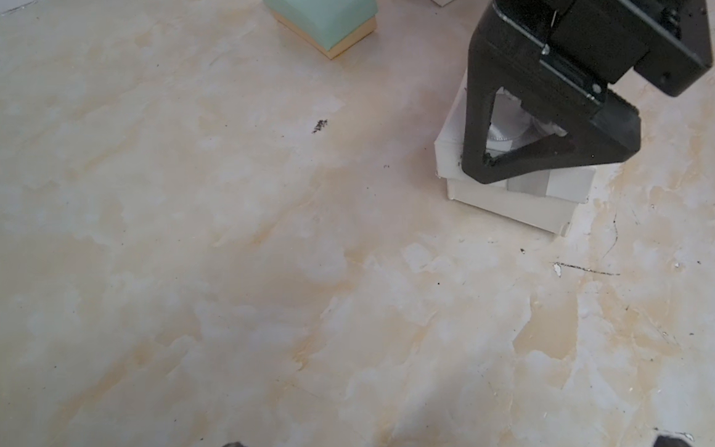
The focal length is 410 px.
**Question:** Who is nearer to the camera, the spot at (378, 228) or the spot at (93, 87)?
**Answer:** the spot at (378, 228)

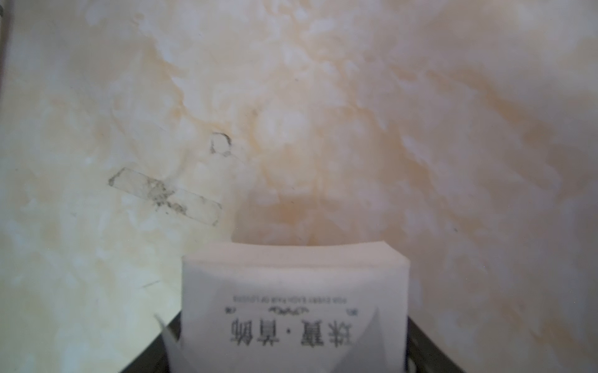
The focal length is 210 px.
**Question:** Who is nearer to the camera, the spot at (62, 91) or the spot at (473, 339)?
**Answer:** the spot at (473, 339)

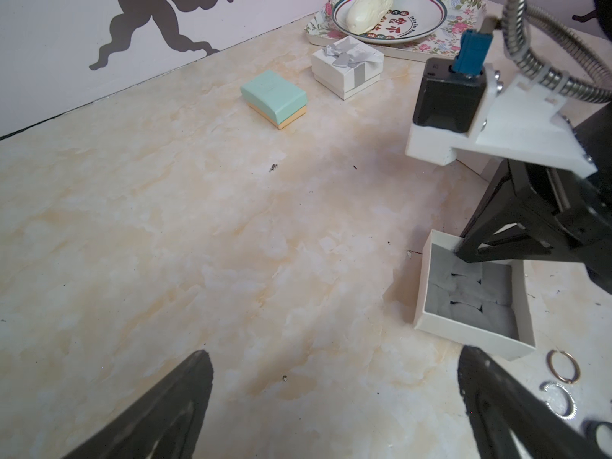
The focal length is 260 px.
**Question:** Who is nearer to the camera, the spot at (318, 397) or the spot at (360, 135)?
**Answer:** the spot at (318, 397)

